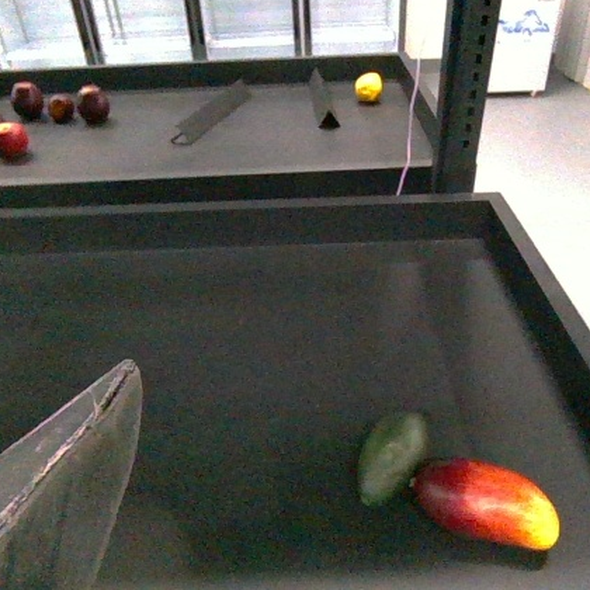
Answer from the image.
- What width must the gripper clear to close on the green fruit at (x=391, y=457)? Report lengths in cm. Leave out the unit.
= 5.2
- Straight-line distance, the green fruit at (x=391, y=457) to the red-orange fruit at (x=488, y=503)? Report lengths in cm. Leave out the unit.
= 8.8
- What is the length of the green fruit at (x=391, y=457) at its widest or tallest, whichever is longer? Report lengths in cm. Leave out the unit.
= 9.6
